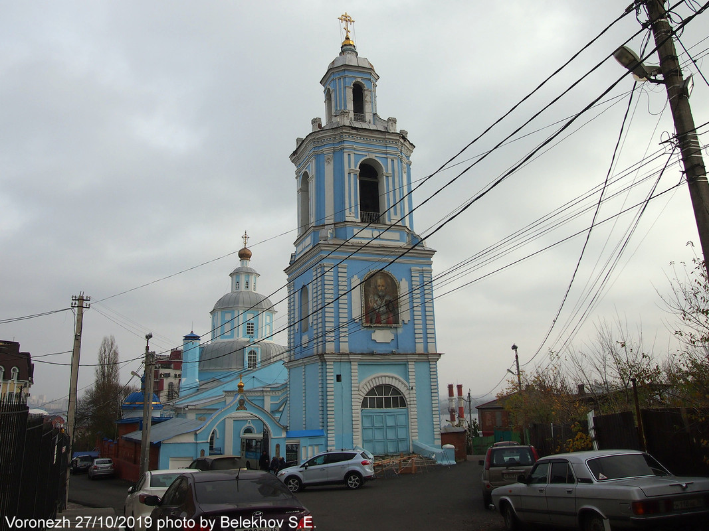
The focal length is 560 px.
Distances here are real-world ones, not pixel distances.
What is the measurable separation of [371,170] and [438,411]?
554 inches

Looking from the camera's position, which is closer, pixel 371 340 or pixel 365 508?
pixel 365 508

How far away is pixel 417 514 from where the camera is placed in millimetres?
13484

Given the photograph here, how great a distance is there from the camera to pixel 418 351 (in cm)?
2898

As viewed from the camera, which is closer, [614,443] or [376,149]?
[614,443]

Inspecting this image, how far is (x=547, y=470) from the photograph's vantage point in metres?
9.84

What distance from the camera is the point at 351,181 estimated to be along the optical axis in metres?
30.5

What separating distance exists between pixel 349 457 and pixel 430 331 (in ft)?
36.1

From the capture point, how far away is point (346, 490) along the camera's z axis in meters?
19.5

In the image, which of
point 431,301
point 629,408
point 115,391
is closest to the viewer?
point 629,408

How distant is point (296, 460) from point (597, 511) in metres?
19.7

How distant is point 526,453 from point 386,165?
20434 mm

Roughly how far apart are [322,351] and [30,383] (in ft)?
102

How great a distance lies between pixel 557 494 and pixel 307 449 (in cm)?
1826

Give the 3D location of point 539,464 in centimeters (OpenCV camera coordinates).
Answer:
(340, 366, 1025)

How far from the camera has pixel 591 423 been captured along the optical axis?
47.9ft

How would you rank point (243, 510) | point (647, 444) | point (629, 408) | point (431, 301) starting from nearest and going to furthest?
1. point (243, 510)
2. point (647, 444)
3. point (629, 408)
4. point (431, 301)

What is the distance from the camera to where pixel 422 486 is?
1950 centimetres

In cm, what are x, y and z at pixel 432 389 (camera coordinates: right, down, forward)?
(400, 637, 2866)

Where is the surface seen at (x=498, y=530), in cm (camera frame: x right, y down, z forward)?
(291, 537, 1130)

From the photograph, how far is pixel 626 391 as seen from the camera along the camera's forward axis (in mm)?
14734

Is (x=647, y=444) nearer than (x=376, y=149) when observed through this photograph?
Yes

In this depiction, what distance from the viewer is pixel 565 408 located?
20.6 m
